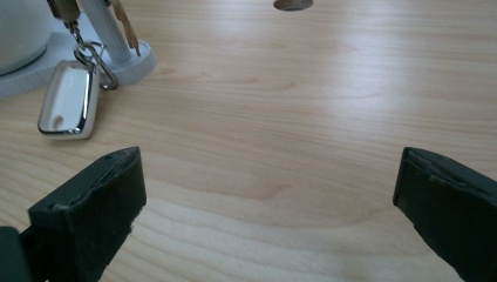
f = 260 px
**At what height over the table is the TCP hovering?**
The drop is 4.4 cm.

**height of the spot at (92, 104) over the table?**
It's 1.7 cm up.

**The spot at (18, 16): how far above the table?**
It's 5.9 cm up.

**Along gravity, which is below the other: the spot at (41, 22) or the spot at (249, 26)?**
The spot at (249, 26) is lower.

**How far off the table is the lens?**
It's 13.4 cm up.

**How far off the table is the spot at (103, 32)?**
Its height is 4.3 cm.

